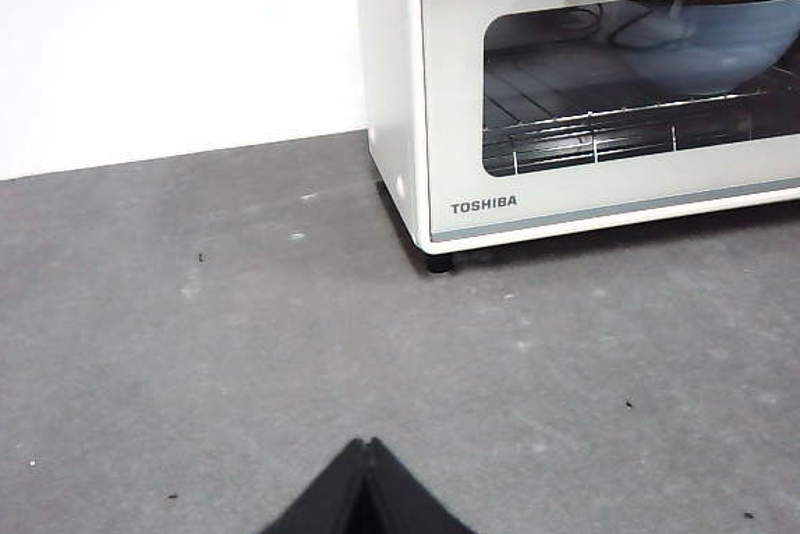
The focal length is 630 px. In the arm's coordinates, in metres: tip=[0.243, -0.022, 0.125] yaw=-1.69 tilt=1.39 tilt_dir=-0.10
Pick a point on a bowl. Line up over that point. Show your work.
Bowl: at (710, 36)
Where the gripper would land: below the picture
Error right in the picture ≈ 0.199 m
Error up in the picture ≈ 0.308 m
Picture right, in the arm's axes = (cos(yaw), sin(yaw)) = (cos(-1.69), sin(-1.69)) = (-0.119, -0.993)
Picture up, in the arm's axes = (-sin(yaw), cos(yaw)) = (0.993, -0.119)
Move = error right × picture right + error up × picture up = 0.199 × (-0.119, -0.993) + 0.308 × (0.993, -0.119) = (0.282, -0.234) m
Goal = tip + move = (0.243, -0.022) + (0.282, -0.234) = (0.525, -0.256) m
Length of the move = √(0.282² + (-0.234)²) = 0.366 m
Lined up already (within 0.02 m)? 0.366 ≥ 0.02, so no
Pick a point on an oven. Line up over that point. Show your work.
Oven: at (577, 120)
Where the gripper would land: below the picture
Error right in the picture ≈ 0.124 m
Error up in the picture ≈ 0.296 m
Picture right, in the arm's axes = (cos(yaw), sin(yaw)) = (cos(-1.69), sin(-1.69)) = (-0.119, -0.993)
Picture up, in the arm's axes = (-sin(yaw), cos(yaw)) = (0.993, -0.119)
Move = error right × picture right + error up × picture up = 0.124 × (-0.119, -0.993) + 0.296 × (0.993, -0.119) = (0.279, -0.158) m
Goal = tip + move = (0.243, -0.022) + (0.279, -0.158) = (0.522, -0.180) m
Length of the move = √(0.279² + (-0.158)²) = 0.321 m
Lined up already (within 0.02 m)? 0.321 ≥ 0.02, so no
